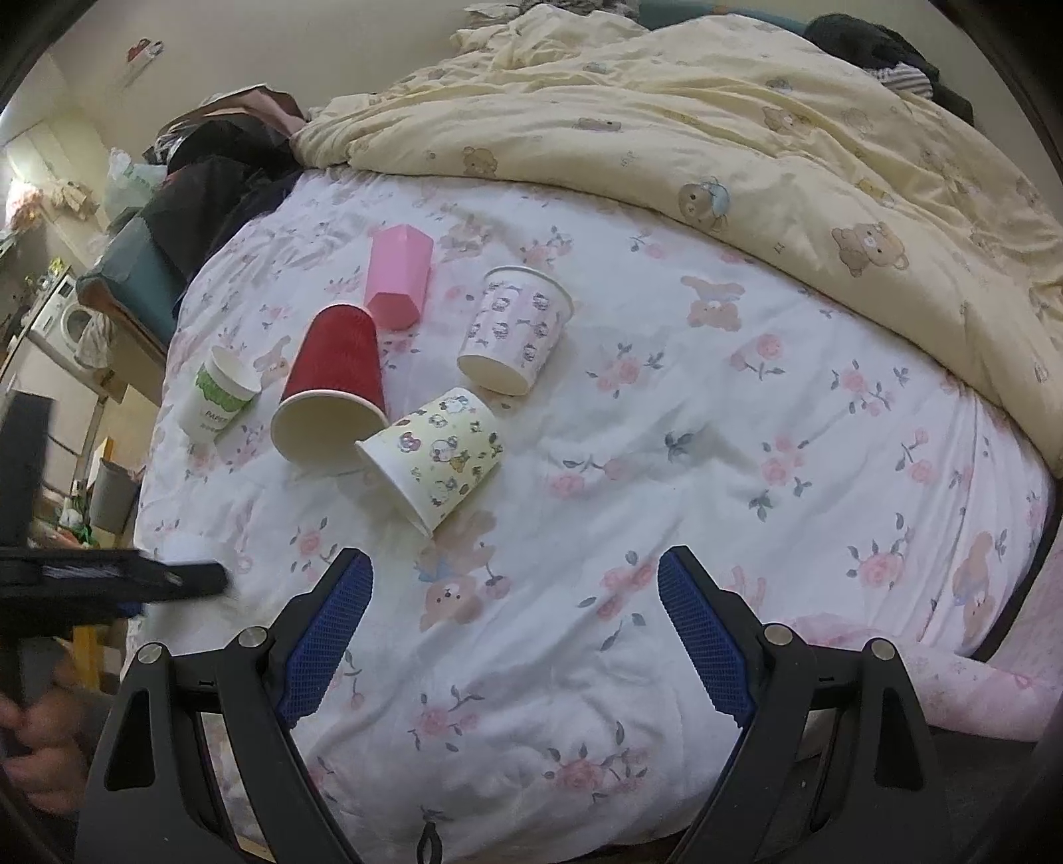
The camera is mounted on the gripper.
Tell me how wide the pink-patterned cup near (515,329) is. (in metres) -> Approximately 0.059 metres
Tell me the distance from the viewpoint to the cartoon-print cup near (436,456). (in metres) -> Approximately 0.217 metres
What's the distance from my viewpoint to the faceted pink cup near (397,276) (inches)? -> Approximately 13.1 inches
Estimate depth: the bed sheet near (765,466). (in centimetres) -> Approximately 21.2 centimetres
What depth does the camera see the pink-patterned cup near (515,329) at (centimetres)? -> Approximately 25.6 centimetres
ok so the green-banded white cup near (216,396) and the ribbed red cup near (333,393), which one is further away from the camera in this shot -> The green-banded white cup
